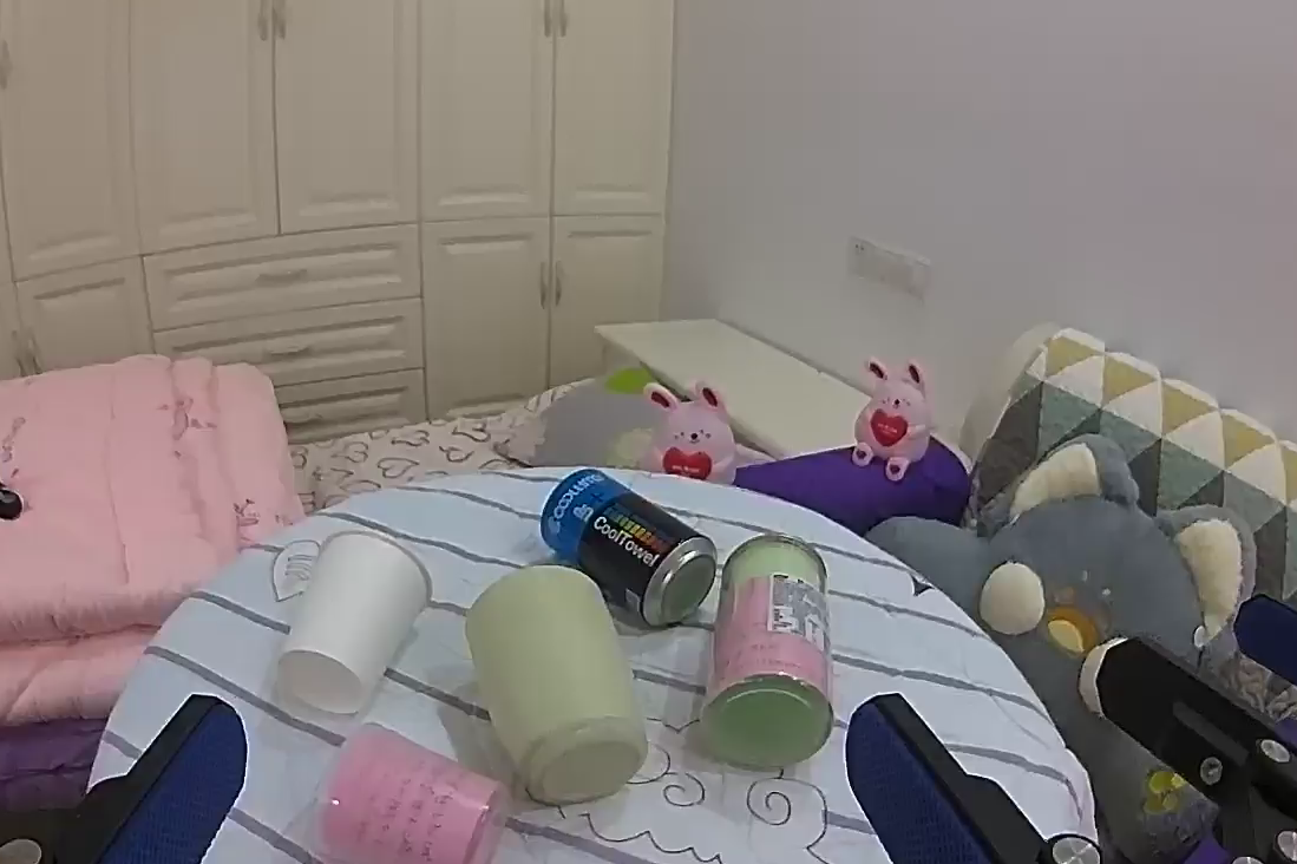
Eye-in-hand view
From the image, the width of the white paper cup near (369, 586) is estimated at 5.8 centimetres.
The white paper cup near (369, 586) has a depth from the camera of 38.7 centimetres.
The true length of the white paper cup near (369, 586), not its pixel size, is 10.5 centimetres.
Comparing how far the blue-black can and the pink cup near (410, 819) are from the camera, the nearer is the pink cup.
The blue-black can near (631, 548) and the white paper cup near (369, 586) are 15.8 centimetres apart.
